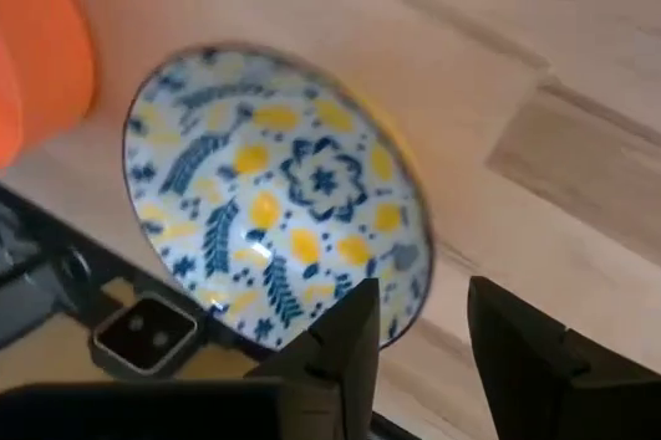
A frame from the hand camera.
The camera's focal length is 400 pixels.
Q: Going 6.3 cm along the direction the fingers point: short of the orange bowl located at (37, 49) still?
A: yes
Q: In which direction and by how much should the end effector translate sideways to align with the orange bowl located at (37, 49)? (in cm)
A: Just about 16.1 cm to the left.
